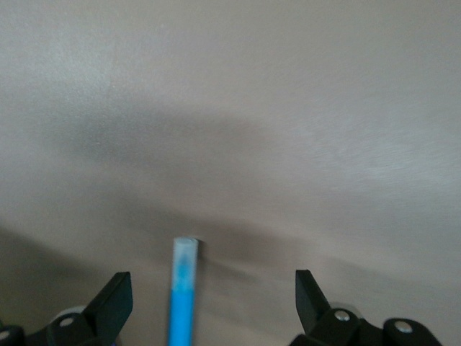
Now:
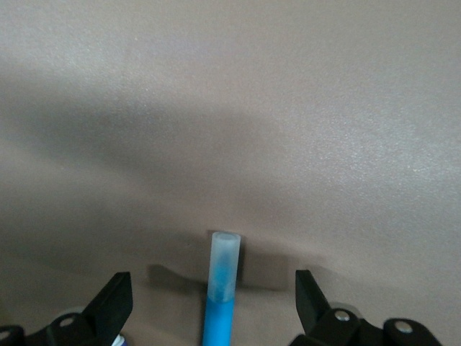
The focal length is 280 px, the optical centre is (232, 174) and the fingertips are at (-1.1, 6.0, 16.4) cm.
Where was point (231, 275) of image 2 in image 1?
[190, 272]
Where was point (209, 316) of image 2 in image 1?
[172, 307]
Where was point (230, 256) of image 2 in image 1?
[189, 256]
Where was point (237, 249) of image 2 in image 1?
[195, 251]
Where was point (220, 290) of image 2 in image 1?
[181, 284]
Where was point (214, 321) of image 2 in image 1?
[176, 312]
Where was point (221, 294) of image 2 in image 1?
[181, 287]
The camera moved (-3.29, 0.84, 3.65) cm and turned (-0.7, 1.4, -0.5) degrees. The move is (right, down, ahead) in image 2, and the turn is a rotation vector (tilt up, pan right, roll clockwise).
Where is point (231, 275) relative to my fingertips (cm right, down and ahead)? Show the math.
Match in image 1: (190, 272)
Lens distortion: small
With the camera's turn undone = (190, 272) rotated by (0.7, -1.4, 0.5) degrees = (182, 268)
Shift in x = 182 - 231 = -49 px
Pixels from centre = 182 - 232 = -50 px
Depth = (focal length * move right - pixels from centre * move ahead) / shift = (280 * (-3.29) - (-50) * 3.65) / (-49) = (-921.2 - (-182.5)) / (-49) = -738.7 / (-49) = 15.1 cm
Right of the camera = (x - centre x) * depth / focal length = (231 - 232) * 15.1 / 280 = -0.1 cm
Down from the camera = (y - centre y) * depth / focal length = (275 - 174) * 15.1 / 280 = 5.4 cm
From the fingertips = (right, down, depth) - fingertips = (-0.1, 5.4, 15.1) - (-1.1, 6.0, 16.4) = (1.0, -0.6, -1.3) cm
Would the fingertips close on that exact spot? yes
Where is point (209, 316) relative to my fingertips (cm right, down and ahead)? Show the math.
Match in image 1: (172, 307)
Lens distortion: small
With the camera's turn undone = (172, 307) rotated by (0.7, -1.4, 0.5) degrees = (164, 303)
Shift in x = 164 - 209 = -45 px
Pixels from centre = 164 - 232 = -68 px
Depth = (focal length * move right - pixels from centre * move ahead) / shift = (280 * (-3.29) - (-68) * 3.65) / (-45) = (-921.2 - (-248.2)) / (-45) = -673 / (-45) = 15.0 cm
Right of the camera = (x - centre x) * depth / focal length = (209 - 232) * 15.0 / 280 = -1.2 cm
Down from the camera = (y - centre y) * depth / focal length = (316 - 174) * 15.0 / 280 = 7.6 cm
From the fingertips = (right, down, depth) - fingertips = (-1.2, 7.6, 15.0) - (-1.1, 6.0, 16.4) = (-0.1, 1.6, -1.4) cm
Would the fingertips close on that exact spot? maybe
